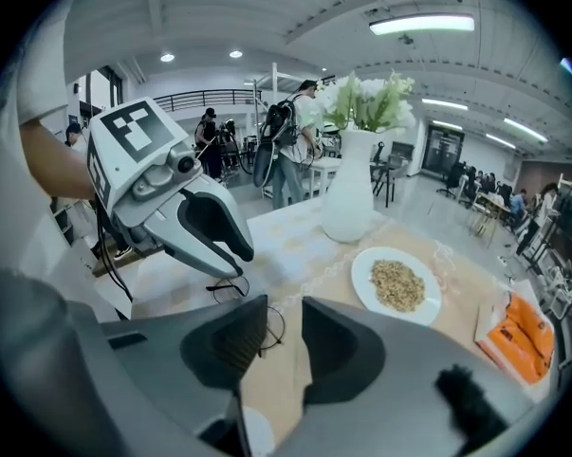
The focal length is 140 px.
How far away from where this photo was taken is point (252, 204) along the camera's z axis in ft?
7.893

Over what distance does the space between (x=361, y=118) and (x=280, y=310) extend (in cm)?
30.6

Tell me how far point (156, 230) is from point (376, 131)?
307 millimetres

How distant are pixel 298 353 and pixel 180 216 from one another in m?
0.185

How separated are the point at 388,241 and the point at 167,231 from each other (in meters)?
0.368

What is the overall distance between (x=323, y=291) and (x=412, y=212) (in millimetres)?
2936

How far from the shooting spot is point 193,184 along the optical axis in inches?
5.41

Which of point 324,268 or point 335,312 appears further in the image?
point 324,268

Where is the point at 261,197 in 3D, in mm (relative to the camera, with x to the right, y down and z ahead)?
(-463, -578, 2613)

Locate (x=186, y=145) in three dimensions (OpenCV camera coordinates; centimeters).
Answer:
(-9.9, -8.2, 11.2)

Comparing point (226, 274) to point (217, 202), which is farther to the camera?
point (217, 202)

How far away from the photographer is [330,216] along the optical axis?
26.3 centimetres

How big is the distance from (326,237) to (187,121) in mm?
5867

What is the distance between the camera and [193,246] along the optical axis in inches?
4.50

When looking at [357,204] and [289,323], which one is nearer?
[289,323]

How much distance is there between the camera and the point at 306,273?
219mm

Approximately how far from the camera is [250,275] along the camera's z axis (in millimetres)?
220

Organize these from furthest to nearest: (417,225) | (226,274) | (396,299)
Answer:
1. (417,225)
2. (396,299)
3. (226,274)

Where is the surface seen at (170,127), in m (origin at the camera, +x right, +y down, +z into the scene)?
(-0.113, -0.098, 0.098)

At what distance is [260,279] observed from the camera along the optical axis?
21.3cm

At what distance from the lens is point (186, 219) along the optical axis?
123 mm

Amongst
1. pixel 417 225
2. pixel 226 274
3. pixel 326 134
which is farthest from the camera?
pixel 326 134

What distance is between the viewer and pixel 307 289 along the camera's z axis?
0.640ft
